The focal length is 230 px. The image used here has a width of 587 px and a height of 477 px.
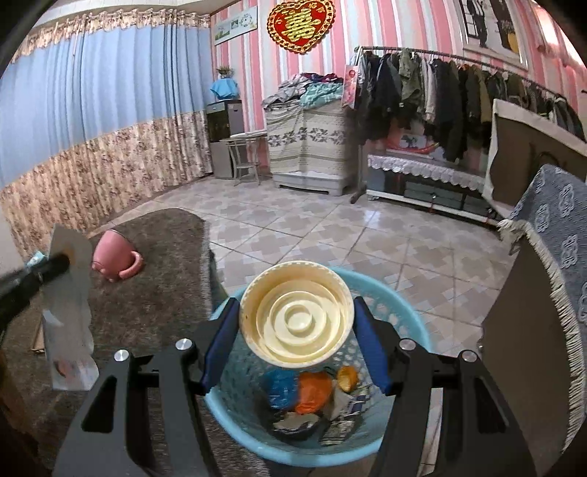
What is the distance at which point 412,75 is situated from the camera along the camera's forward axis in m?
1.077

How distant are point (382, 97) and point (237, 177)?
1948 millimetres

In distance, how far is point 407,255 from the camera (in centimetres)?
116.7

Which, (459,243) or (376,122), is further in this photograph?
(376,122)

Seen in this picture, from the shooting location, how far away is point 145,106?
6.029 feet

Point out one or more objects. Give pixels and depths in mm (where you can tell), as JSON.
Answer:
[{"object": "covered chair", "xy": [550, 220]}, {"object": "cream plastic cup", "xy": [296, 314], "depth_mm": 113}, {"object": "light-blue basket", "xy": [415, 323], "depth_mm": 224}]

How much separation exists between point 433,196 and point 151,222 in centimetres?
185.9

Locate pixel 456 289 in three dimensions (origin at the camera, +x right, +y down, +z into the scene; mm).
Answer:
(797, 239, 890)

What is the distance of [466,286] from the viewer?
35.35 inches

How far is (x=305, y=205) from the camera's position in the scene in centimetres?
183.3

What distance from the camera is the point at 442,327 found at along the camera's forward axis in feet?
2.387

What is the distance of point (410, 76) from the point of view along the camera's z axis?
1.049m

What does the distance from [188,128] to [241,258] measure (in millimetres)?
2224

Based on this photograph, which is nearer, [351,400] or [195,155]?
[351,400]

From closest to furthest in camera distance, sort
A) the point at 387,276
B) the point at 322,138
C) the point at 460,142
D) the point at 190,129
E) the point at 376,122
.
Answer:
the point at 387,276 < the point at 460,142 < the point at 376,122 < the point at 322,138 < the point at 190,129

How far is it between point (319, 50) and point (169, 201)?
2.311 metres

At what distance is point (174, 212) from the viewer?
0.498 metres

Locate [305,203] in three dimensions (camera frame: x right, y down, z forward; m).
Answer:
(0.087, -0.317, 1.868)
